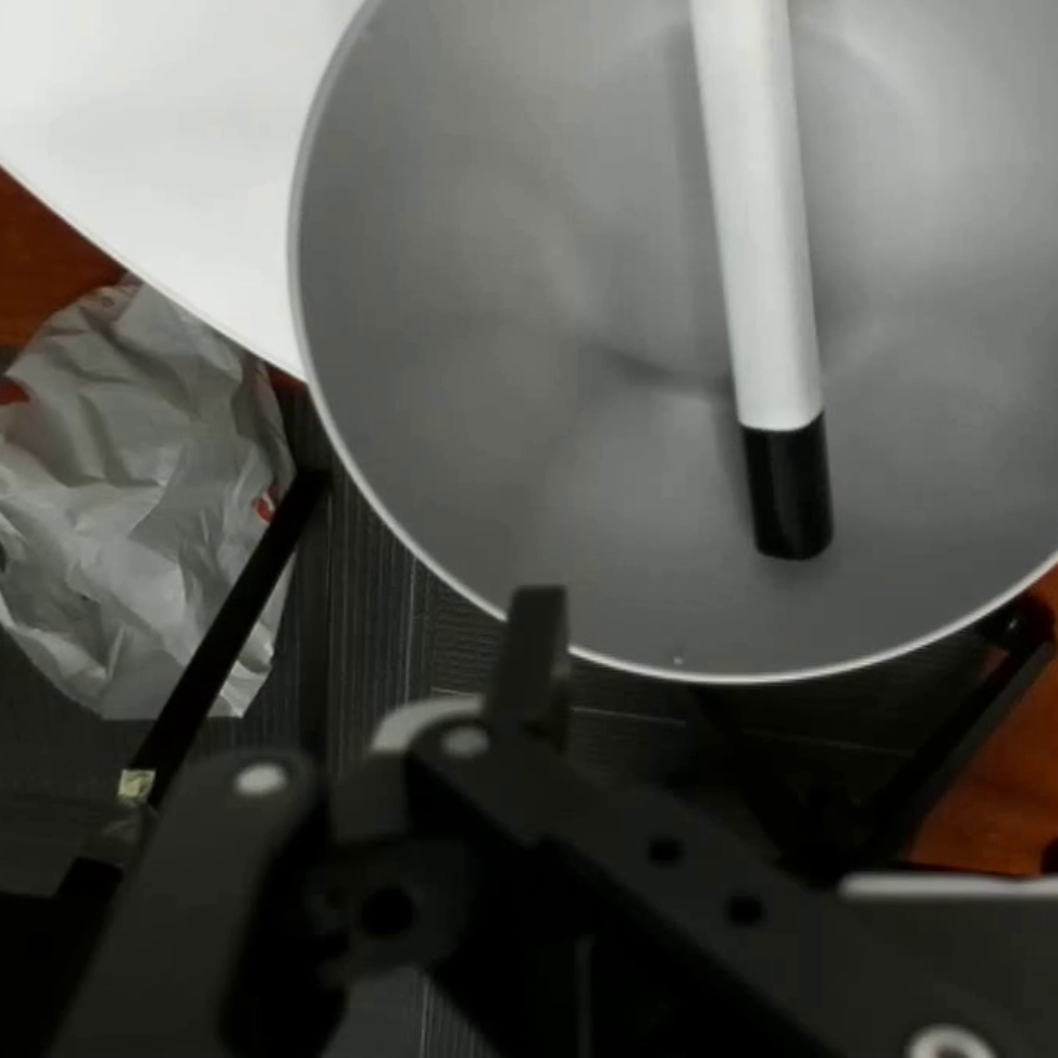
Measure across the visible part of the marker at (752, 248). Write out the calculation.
True span ≈ 1.9 cm
Edge pixels: (719, 252), (807, 243)
Span in the image = √((807 − 719)² + (252 − 243)²) = 88 px
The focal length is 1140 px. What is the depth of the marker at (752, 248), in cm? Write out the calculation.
Distance from the camera = focal length × true span ÷ span in the image = 1140 × 1.9 ÷ 88 = 24.6 cm
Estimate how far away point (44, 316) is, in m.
1.09
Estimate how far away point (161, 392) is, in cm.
96.1
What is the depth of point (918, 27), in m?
0.24
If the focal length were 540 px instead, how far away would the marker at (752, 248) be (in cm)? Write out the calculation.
Distance from the camera = focal length × true span ÷ span in the image = 540 × 1.9 ÷ 88 = 11.7 cm
